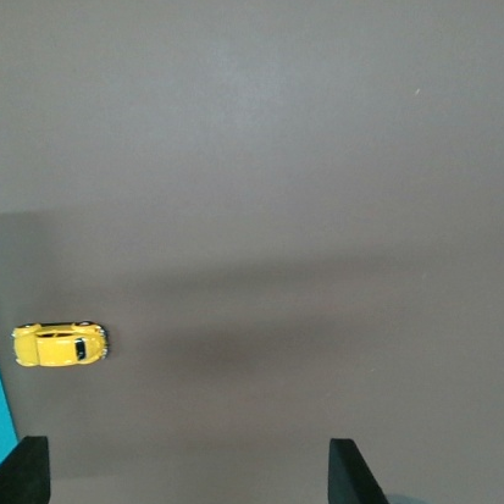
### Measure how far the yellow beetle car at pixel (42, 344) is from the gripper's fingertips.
About 410mm.

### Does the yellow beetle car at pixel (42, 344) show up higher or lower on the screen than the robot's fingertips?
Higher.

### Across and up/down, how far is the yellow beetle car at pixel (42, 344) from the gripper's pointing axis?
190mm left, then 56mm down.

